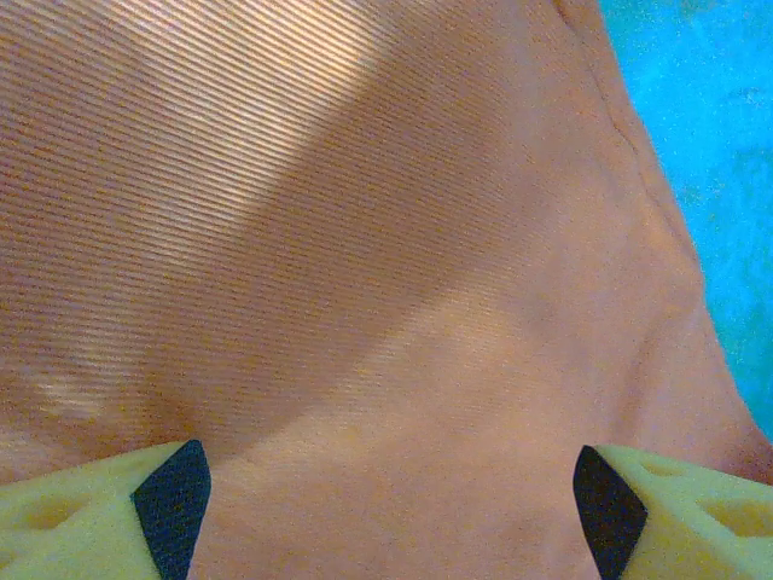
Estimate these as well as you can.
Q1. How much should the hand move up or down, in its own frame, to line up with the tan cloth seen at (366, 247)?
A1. up: 23 mm

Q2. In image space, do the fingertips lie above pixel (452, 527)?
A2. yes

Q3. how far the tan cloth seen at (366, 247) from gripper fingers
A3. approximately 49 mm

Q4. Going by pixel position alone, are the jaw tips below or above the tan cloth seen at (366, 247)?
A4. below

